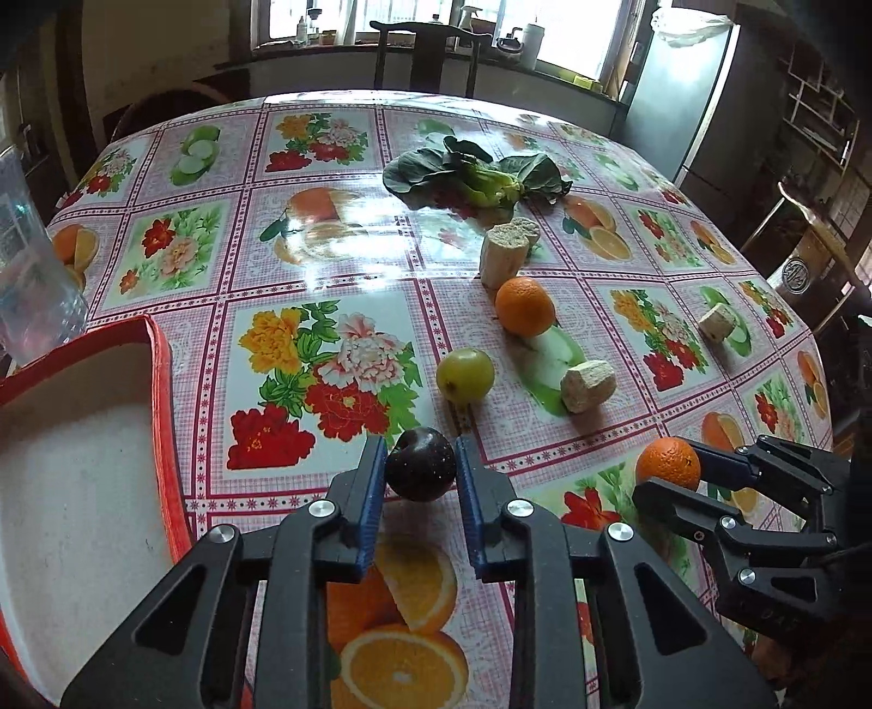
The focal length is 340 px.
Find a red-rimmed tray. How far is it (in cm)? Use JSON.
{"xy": [163, 392], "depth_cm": 11.3}
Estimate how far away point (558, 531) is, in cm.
6.8
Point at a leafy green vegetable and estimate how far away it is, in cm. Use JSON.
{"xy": [480, 175], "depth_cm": 24.1}
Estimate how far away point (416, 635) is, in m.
0.096
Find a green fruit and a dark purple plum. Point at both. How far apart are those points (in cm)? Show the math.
Green fruit: pixel (466, 376), depth: about 14.3 cm
Dark purple plum: pixel (420, 461), depth: about 11.3 cm
Gap across the image: about 3.4 cm
Depth gap = 14.3 - 11.3 = 3.0 cm
Straight-line distance = sqrt(gap across the image^2 + depth gap^2) = sqrt(3.4^2 + 3.0^2) = 4.5 cm
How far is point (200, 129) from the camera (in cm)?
23.2
